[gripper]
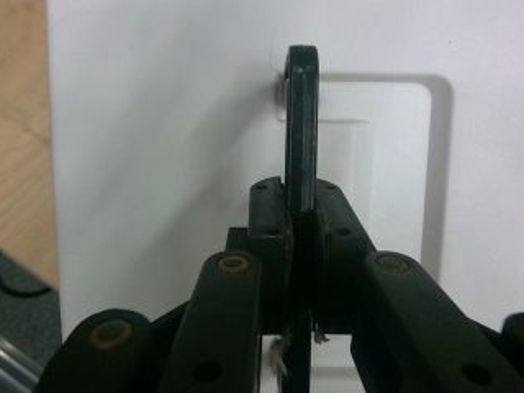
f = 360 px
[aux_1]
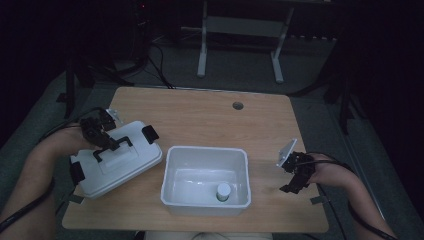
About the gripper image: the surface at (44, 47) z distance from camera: 23.0 centimetres
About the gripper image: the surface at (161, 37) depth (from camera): 11.2 centimetres
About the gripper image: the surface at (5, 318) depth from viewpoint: 90.3 centimetres
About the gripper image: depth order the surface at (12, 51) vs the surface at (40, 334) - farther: the surface at (40, 334)
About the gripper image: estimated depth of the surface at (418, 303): 6.1 centimetres
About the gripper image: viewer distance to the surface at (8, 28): 22.8 centimetres
